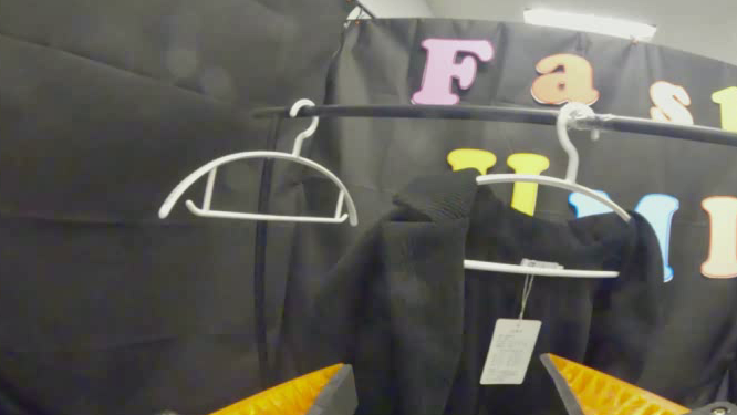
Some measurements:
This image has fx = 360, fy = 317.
(1) Okay, the single black garment at pixel column 423, row 362 versus the point at column 230, row 222: which one's closer to the camera?
Solution: The single black garment at pixel column 423, row 362
(2) Has the point at column 228, row 192 got more than 70 inches of space between it and the camera?
Solution: No
(3) For the point at column 362, row 184 and the point at column 193, row 90, whose distance to the camera is larger?
Solution: The point at column 362, row 184
(4) the point at column 332, row 39 further from lens than the point at column 651, row 71
Solution: Yes
(5) What's the distance from my viewpoint to the point at column 651, row 82? Report lengths in inches.
Solution: 33.7 inches
